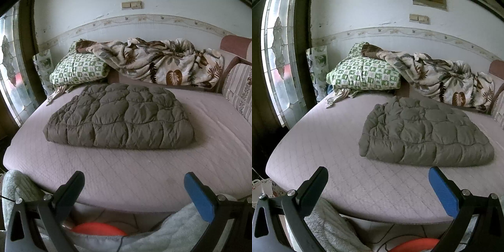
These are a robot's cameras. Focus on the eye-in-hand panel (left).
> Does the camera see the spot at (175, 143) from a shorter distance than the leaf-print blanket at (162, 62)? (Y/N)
Y
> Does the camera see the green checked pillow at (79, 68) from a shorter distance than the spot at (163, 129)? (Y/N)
N
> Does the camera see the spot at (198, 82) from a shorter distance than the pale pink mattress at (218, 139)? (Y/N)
N
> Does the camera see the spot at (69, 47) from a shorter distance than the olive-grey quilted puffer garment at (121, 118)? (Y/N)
N
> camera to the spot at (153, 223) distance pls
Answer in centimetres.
about 42.8 centimetres
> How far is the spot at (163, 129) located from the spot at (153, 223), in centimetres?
about 48.0 centimetres
